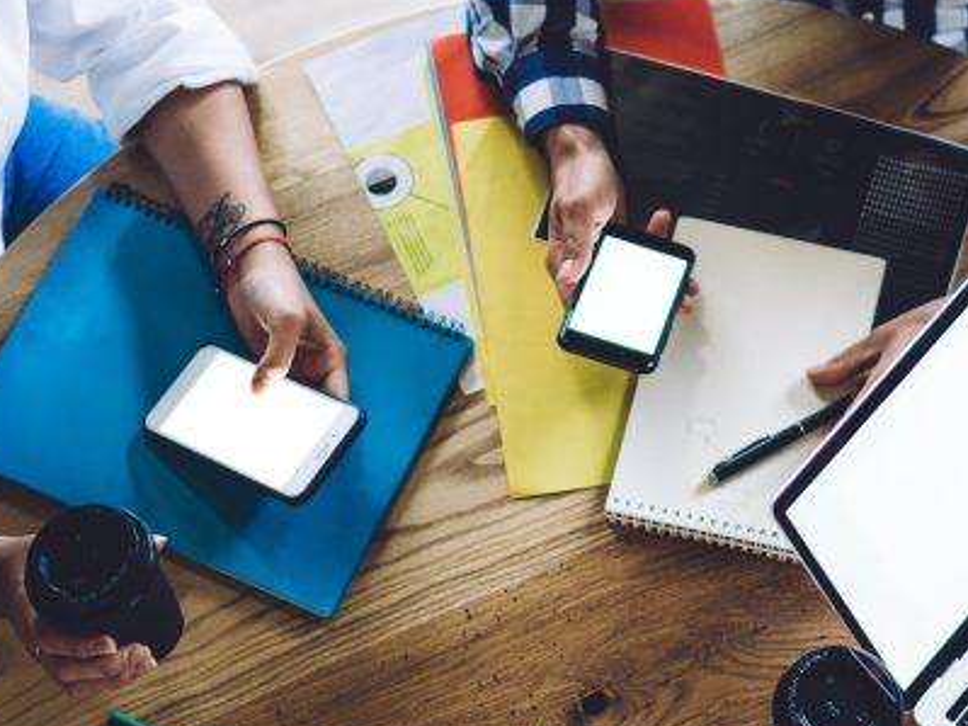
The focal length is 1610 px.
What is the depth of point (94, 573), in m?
1.19
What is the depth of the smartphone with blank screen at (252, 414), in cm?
135.1
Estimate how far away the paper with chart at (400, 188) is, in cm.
149.0
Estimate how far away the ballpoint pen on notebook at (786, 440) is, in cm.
135.4
